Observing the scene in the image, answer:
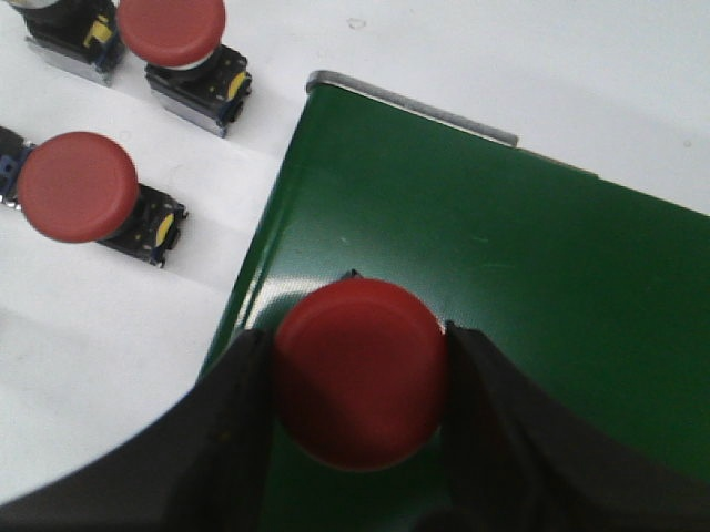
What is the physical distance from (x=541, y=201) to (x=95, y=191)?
0.502 feet

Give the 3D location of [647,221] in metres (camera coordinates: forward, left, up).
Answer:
(0.198, -0.105, 0.007)

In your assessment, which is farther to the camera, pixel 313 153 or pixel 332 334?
pixel 313 153

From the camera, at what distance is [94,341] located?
24.3 centimetres

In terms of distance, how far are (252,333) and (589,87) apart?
24.0cm

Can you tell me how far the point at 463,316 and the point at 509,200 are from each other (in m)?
0.045

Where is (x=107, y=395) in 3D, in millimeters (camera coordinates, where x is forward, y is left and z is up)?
(240, 109, -67)

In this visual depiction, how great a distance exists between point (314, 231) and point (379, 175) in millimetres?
31

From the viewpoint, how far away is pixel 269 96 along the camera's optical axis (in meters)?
0.269

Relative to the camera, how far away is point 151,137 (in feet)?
0.855

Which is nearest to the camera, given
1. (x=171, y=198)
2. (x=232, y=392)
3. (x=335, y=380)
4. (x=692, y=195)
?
(x=232, y=392)

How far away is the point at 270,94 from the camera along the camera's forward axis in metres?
0.269

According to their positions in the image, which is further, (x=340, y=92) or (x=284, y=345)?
(x=340, y=92)

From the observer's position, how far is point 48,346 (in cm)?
24.2

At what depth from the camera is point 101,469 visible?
6.7 cm

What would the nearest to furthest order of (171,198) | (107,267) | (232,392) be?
(232,392), (171,198), (107,267)

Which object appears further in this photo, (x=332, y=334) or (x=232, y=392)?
(x=332, y=334)

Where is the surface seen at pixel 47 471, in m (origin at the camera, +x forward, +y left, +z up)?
(0.233, 0.131, -0.098)

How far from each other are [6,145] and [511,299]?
20.7 centimetres

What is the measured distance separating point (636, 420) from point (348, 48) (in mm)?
208

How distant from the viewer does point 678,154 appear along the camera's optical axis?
0.917 ft

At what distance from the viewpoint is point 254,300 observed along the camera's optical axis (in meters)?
0.184

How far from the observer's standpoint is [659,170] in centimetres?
27.7
